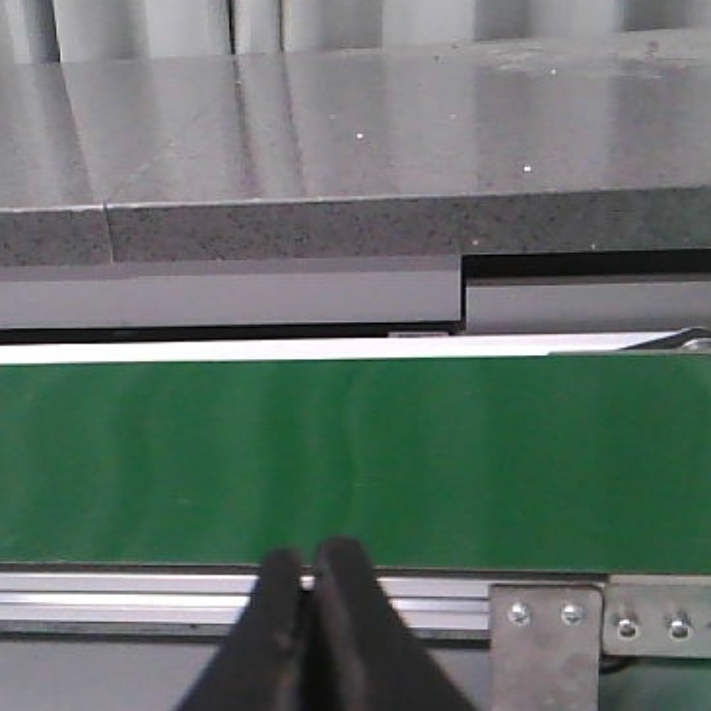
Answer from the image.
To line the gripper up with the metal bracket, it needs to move 0.071 metres right.
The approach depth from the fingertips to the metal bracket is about 0.142 metres.
